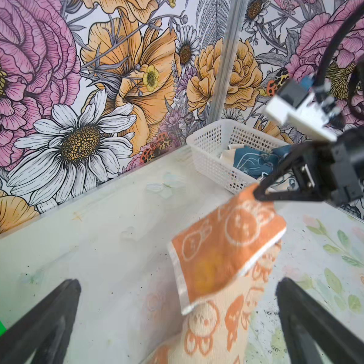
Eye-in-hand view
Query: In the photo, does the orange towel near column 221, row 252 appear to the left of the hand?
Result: No
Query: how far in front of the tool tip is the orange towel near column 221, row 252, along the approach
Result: ~13.3 centimetres
